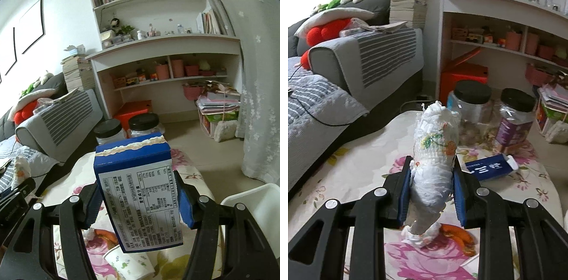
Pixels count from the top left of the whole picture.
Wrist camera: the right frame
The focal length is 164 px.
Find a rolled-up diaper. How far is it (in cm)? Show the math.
Pixel: (434, 158)
Endpoints: (410, 172), (452, 177)
Span in the image = √((452 − 410)² + (177 − 172)²) = 42 px
True span ≈ 2.6 cm
Distance from the camera = focal length × true span / span in the image = 164 × 2.6 / 42 = 10.2 cm
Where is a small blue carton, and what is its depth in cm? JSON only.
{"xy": [491, 170], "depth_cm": 32.5}
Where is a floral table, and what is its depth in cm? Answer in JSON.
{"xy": [355, 171], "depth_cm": 35.3}
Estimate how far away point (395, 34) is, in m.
0.716
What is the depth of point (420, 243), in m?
0.215
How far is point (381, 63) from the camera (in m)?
0.679
